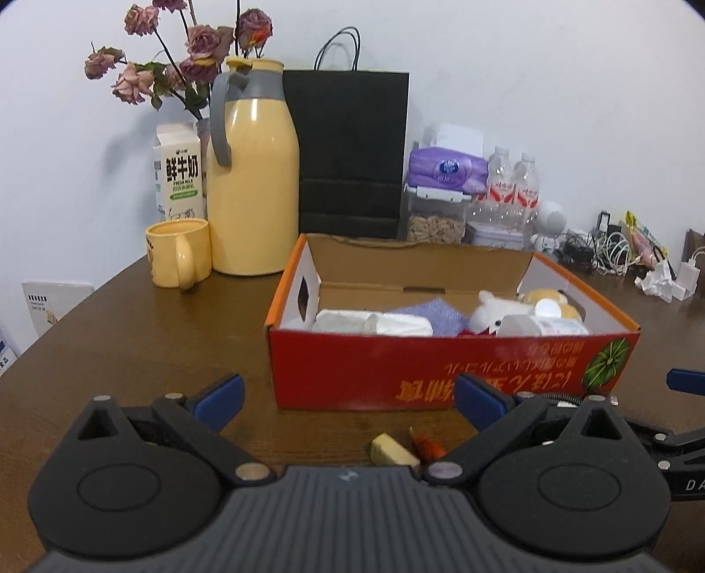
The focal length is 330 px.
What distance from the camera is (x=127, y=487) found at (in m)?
0.045

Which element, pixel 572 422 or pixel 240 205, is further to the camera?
pixel 240 205

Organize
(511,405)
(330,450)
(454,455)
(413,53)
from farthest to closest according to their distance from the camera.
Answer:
(413,53), (330,450), (511,405), (454,455)

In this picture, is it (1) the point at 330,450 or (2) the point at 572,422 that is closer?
(2) the point at 572,422

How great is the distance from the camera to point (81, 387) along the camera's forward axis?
0.708ft

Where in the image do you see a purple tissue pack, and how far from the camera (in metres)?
(447, 169), 0.505 metres

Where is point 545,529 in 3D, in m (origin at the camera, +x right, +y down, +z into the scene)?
(0.033, 0.039, 0.037)

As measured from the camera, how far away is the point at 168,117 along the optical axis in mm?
576

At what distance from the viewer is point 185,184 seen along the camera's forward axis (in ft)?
1.591

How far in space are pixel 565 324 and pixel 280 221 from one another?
37.7cm

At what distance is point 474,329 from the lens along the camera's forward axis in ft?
0.998

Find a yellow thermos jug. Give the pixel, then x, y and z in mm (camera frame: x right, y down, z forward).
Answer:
(251, 176), at (-130, -156, 402)

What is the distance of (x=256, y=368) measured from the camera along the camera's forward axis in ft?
0.907

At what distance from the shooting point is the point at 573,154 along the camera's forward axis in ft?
1.984

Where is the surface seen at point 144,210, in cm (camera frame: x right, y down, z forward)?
(-49.5, -20.4, 66.3)

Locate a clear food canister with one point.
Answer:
(435,218)

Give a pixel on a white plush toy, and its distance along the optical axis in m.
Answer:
(492, 310), 0.297 m

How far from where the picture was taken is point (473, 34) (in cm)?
50.2

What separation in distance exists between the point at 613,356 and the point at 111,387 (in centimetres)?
44.9

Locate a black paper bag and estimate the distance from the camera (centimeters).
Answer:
[352,150], 52.5 centimeters

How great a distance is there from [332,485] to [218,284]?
42.0 cm

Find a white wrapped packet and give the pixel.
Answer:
[369, 322]

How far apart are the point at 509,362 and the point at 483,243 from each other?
0.400 m
